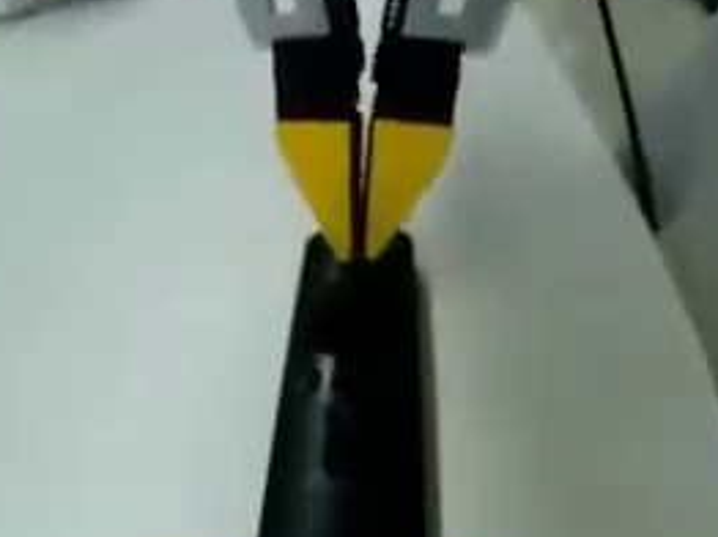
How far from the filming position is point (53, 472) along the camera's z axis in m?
0.140

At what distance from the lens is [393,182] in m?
0.158

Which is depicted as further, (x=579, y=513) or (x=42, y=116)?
(x=42, y=116)

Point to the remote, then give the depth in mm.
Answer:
[341, 469], 130 mm

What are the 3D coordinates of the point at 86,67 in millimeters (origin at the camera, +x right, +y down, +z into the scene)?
(-197, -147, 371)

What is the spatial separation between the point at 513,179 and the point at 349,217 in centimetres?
11.4

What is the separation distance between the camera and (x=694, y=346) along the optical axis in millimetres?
175

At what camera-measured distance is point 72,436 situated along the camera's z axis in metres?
0.149

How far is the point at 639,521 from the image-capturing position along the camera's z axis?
13.0 cm

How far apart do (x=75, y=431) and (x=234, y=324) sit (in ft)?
0.203

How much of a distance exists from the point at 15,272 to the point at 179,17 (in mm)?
330

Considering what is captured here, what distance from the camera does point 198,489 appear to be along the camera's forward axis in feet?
0.459

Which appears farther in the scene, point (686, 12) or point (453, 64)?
point (686, 12)

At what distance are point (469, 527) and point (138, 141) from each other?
24.3cm

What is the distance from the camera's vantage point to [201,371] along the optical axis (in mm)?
170

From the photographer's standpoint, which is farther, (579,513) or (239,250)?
(239,250)

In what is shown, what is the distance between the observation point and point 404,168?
0.155 metres

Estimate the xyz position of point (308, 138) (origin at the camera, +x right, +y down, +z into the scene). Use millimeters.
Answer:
(-13, -35, 152)
